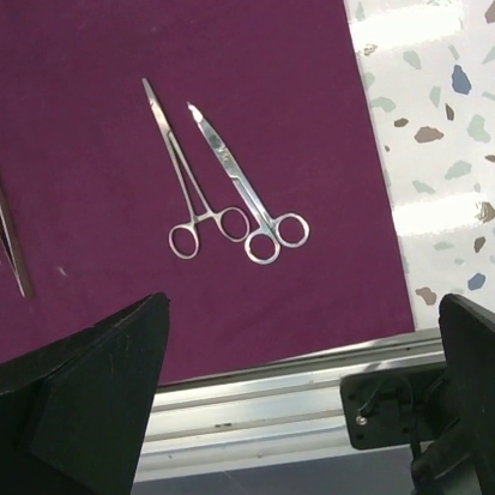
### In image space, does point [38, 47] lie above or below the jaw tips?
above

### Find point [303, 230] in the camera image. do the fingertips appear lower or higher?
lower

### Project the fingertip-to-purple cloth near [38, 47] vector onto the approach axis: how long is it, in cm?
25.7

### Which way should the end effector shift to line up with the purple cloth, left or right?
left

